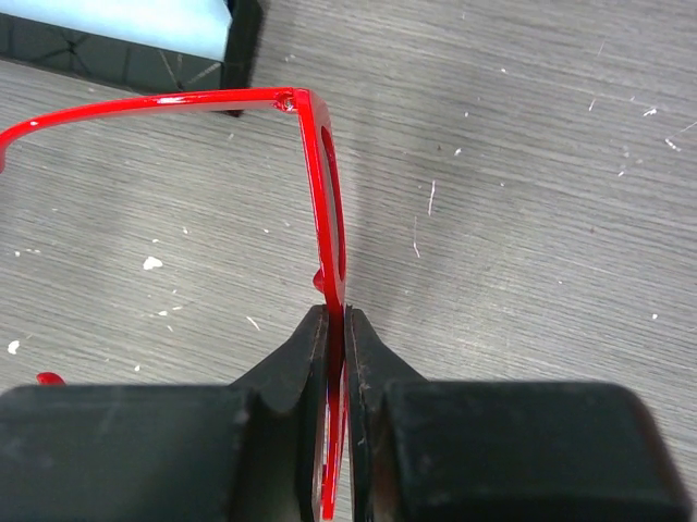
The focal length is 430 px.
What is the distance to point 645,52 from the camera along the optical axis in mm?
188

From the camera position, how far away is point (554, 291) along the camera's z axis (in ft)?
0.685

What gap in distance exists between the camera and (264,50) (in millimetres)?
208

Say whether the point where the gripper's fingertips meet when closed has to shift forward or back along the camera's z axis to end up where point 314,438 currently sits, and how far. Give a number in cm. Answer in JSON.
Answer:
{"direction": "back", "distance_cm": 6.7}

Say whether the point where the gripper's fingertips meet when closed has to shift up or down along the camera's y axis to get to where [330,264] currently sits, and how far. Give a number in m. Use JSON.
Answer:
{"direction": "up", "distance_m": 0.018}

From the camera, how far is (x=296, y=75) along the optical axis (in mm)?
208

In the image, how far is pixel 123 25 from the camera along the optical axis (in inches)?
8.21

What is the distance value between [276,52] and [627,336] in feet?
0.727

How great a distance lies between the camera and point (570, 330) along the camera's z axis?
8.30 inches

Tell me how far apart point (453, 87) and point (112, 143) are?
0.581 ft

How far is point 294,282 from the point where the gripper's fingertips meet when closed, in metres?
0.079

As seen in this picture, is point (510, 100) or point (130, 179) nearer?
point (510, 100)

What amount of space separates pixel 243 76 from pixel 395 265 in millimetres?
118

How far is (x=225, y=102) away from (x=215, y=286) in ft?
0.373

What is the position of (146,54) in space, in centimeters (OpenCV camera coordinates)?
(-8.5, -9.2, 18.4)

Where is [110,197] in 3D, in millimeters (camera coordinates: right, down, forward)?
(-126, -37, 230)

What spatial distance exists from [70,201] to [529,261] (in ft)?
0.805

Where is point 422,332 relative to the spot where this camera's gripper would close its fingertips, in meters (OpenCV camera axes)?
(0.043, 0.016, 0.071)

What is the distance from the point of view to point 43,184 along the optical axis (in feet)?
0.768

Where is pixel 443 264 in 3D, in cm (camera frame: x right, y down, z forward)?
(5.0, -0.1, 21.4)

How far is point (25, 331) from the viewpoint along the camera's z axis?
250 millimetres

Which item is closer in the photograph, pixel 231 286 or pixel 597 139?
pixel 597 139

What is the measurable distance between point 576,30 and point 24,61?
0.253m

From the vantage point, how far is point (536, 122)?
0.198 meters

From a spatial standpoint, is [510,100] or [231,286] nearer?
[510,100]
